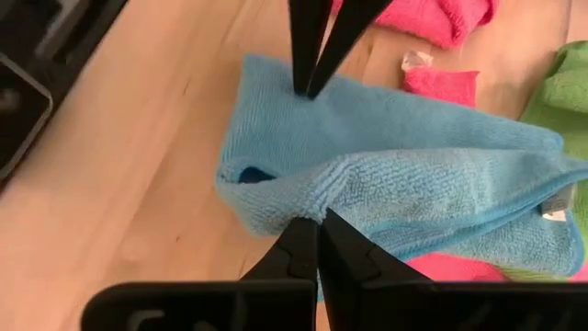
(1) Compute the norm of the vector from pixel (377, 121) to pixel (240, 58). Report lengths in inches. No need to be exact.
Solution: Around 4 in.
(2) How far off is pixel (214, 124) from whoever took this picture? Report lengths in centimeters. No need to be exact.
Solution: Around 17 cm.
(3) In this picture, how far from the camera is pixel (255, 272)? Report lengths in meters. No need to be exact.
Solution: Around 0.06 m.
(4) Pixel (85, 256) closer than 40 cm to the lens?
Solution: Yep.
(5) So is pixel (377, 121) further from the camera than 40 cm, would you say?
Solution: Nope.
